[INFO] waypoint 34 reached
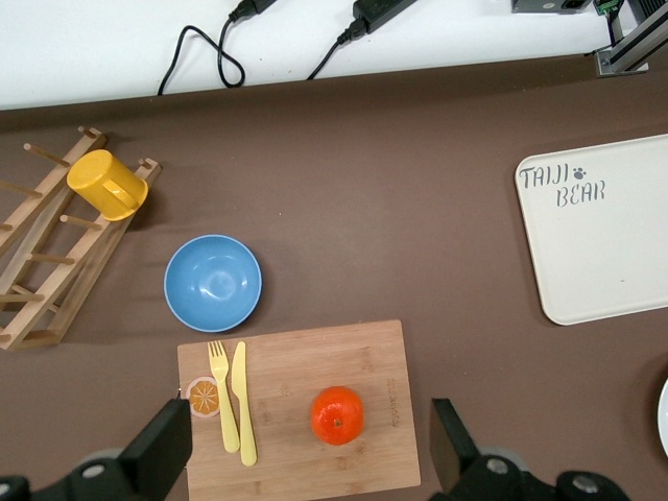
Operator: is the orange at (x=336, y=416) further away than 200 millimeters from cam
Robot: yep
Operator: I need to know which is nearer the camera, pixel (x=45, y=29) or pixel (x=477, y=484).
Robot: pixel (x=477, y=484)
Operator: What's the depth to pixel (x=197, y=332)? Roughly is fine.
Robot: 604 millimeters
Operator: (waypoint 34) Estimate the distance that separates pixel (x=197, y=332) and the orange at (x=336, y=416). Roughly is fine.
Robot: 241 millimeters
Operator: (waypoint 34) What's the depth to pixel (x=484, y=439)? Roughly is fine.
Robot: 594 millimeters
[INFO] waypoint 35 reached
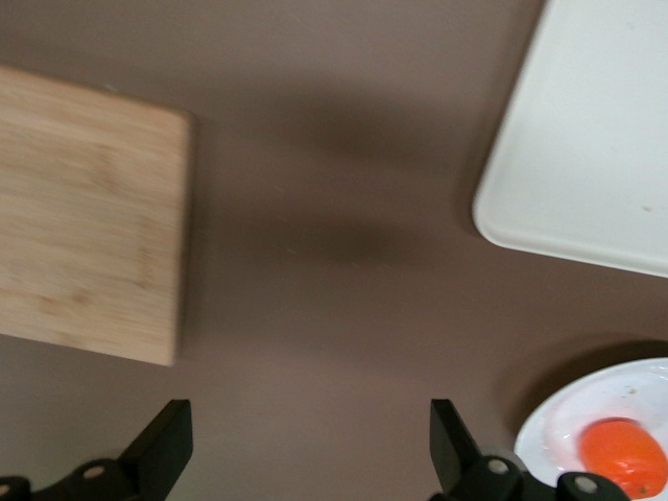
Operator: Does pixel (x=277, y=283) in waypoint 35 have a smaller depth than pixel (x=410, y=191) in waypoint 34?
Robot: yep
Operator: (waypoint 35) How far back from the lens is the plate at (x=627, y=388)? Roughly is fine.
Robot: 394 millimeters
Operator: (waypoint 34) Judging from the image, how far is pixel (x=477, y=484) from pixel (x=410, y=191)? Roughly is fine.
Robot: 562 millimeters
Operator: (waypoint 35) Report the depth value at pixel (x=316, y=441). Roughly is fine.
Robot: 456 millimeters
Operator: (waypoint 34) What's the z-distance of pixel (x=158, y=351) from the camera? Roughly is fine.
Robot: 600 millimeters
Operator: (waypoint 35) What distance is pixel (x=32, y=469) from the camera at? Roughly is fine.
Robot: 490 millimeters
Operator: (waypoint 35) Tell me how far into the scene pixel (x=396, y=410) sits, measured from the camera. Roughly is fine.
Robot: 430 millimeters
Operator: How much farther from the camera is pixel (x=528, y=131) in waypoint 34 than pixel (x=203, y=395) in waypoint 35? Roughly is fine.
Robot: 218 millimeters
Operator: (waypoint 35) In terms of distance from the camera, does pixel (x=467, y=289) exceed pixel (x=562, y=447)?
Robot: nope
